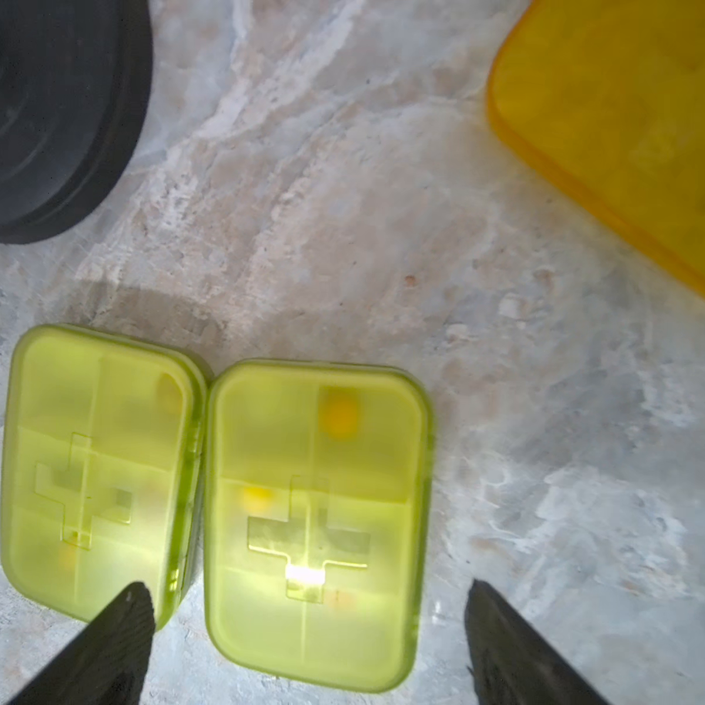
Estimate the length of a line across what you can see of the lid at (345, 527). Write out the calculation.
Real size ≈ 7.0 cm
Opposite edges: (205, 518), (424, 533)
Apparent size = √((424 - 205)² + (533 - 518)²) = 220 px
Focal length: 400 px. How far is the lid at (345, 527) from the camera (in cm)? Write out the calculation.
Depth = focal length × real size / apparent size = 400 × 7.0 / 220 = 12.7 cm
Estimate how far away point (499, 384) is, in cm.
12.7
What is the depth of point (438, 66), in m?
0.117
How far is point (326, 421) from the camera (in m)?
0.119
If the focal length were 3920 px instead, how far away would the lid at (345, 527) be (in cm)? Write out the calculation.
Depth = focal length × real size / apparent size = 3920 × 7.0 / 220 = 124.7 cm
